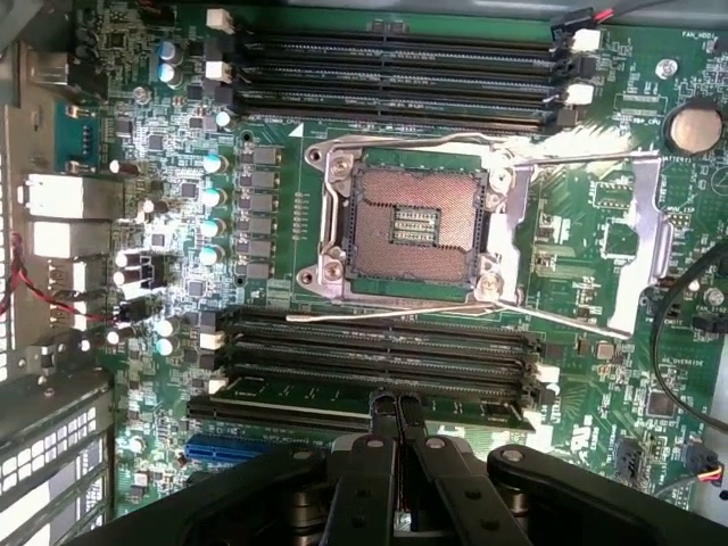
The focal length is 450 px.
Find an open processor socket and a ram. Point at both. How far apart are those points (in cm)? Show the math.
Open processor socket: at (412, 228), depth ≈ 20.2 cm
Ram: at (297, 400), depth ≈ 18.8 cm
Gap in the image plane ≈ 8.9 cm
Depth gap = 20.2 - 18.8 = 1.4 cm
Total distance = √(gap in the image plane² + depth gap²) = √(8.9² + 1.4²) = 9.0 cm
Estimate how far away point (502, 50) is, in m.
0.19
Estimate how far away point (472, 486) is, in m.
0.09
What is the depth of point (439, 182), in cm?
19.7
